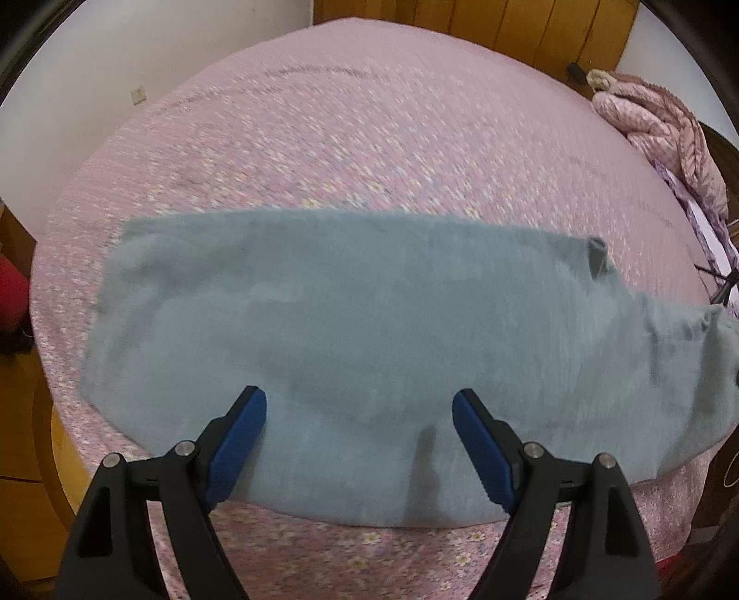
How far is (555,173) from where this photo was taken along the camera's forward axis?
0.197m

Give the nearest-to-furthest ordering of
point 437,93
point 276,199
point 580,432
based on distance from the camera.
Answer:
point 580,432 → point 276,199 → point 437,93

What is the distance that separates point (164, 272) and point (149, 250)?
0.085 feet

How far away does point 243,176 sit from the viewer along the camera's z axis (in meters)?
0.163

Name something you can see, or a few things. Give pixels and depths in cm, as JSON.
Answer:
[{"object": "pink floral bed", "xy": [324, 129], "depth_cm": 18.8}, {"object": "soft grey-blue fleece pants", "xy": [351, 333], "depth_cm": 12.3}]

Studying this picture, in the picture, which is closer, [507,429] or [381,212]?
[507,429]

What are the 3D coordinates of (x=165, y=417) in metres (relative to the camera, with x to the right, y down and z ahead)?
(-0.091, 0.048, 0.105)

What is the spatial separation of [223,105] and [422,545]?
381 mm

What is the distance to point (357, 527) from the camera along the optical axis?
0.099 meters

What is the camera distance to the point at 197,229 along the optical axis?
137 mm

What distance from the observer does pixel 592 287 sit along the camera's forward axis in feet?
0.467

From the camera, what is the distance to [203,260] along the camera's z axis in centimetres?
13.1

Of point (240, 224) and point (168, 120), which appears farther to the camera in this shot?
point (168, 120)

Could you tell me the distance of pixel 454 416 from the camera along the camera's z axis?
4.02 inches

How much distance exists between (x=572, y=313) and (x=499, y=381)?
0.238 ft

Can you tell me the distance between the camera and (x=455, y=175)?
171 millimetres

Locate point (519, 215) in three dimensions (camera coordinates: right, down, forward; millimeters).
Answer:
(109, -67, 162)

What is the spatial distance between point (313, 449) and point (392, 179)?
15.8 cm
